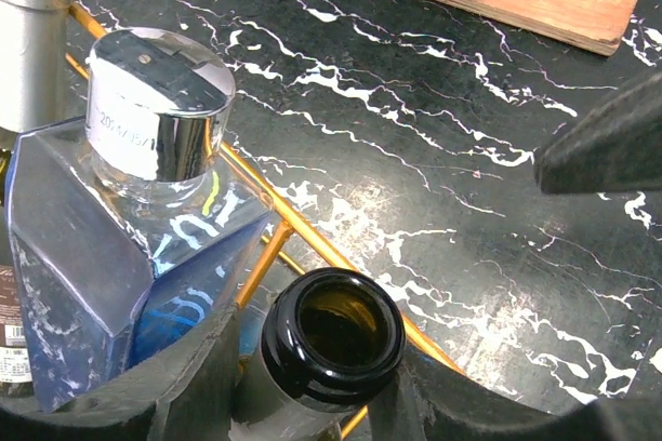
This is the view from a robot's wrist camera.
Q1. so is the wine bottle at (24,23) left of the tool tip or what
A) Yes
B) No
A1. A)

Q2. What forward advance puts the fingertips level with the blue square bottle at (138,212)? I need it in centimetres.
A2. 0.6 cm

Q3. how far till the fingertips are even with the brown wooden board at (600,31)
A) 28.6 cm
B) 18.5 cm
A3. A)

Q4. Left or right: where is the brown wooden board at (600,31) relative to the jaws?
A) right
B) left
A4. A)

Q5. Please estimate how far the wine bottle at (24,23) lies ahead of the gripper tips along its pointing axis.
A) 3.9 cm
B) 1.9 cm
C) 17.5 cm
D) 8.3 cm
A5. D)

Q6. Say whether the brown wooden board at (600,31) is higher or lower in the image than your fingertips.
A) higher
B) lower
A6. A)

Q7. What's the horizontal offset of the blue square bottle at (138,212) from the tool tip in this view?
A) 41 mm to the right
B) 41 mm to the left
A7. B)

